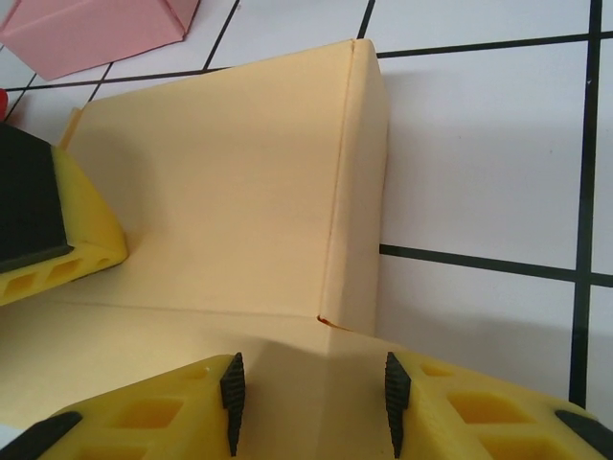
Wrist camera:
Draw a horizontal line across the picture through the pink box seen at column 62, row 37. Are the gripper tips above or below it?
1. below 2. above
1.

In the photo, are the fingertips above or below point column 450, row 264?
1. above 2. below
2.

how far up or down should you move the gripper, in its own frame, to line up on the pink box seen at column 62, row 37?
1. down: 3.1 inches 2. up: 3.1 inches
2.

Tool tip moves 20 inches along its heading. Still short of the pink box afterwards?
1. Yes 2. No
2.

